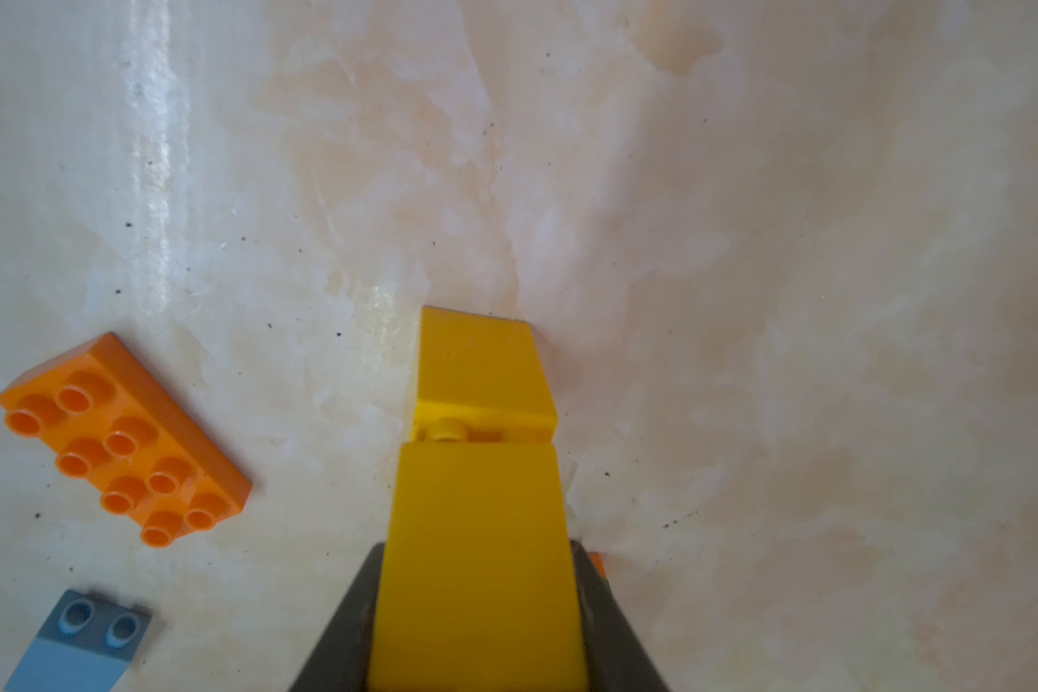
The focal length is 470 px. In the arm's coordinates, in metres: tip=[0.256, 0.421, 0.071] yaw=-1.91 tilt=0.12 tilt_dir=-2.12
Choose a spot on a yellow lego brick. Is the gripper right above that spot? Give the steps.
Yellow lego brick: at (478, 627)
Going straight down, the gripper lands at: (451, 387)
Gap right in the picture ≈ -0.002 m
Gap up in the picture ≈ 0.020 m (measured in the arm's xy plane; from this camera angle, the point appears below the landing spot)
Picture right, in the arm's axes = (cos(yaw), sin(yaw)) = (cos(-1.91), sin(-1.91)) = (-0.333, -0.943)
Picture up, in the arm's axes = (-sin(yaw), cos(yaw)) = (0.943, -0.333)
Move = gap right · picture right + gap up · picture up = -0.002 · (-0.333, -0.943) + 0.020 · (0.943, -0.333) = (0.020, -0.005) m
Target = tip + move = (0.256, 0.421) + (0.020, -0.005) = (0.276, 0.416) m
Length of the move = √(0.020² + (-0.005)²) = 0.021 m
Lined up (within 0.02 m)? 0.021 ≥ 0.02, so no
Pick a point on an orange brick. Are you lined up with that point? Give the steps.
Orange brick: at (91, 402)
Going straight down, the gripper lands at: (451, 387)
Gap right in the picture ≈ -0.095 m
Gap up in the picture ≈ 0.011 m (measured in the arm's xy plane; from this camera angle, the point appears below the landing spot)
Picture right, in the arm's axes = (cos(yaw), sin(yaw)) = (cos(-1.91), sin(-1.91)) = (-0.333, -0.943)
Picture up, in the arm's axes = (-sin(yaw), cos(yaw)) = (0.943, -0.333)
Move = gap right · picture right + gap up · picture up = -0.095 · (-0.333, -0.943) + 0.011 · (0.943, -0.333) = (0.042, 0.086) m
Target = tip + move = (0.256, 0.421) + (0.042, 0.086) = (0.298, 0.507) m
Length of the move = √(0.042² + 0.086²) = 0.096 m
Lined up (within 0.02 m)? 0.096 ≥ 0.02, so no
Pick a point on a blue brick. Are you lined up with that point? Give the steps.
Blue brick: at (77, 659)
Going straight down, the gripper lands at: (451, 387)
Gap right in the picture ≈ -0.137 m
Gap up in the picture ≈ -0.095 m
Picture right, in the arm's axes = (cos(yaw), sin(yaw)) = (cos(-1.91), sin(-1.91)) = (-0.333, -0.943)
Picture up, in the arm's axes = (-sin(yaw), cos(yaw)) = (0.943, -0.333)
Move = gap right · picture right + gap up · picture up = -0.137 · (-0.333, -0.943) + (-0.095) · (0.943, -0.333) = (-0.044, 0.161) m
Target = tip + move = (0.256, 0.421) + (-0.044, 0.161) = (0.212, 0.582) m
Length of the move = √((-0.044)² + 0.161²) = 0.167 m
Lined up (within 0.02 m)? 0.167 ≥ 0.02, so no
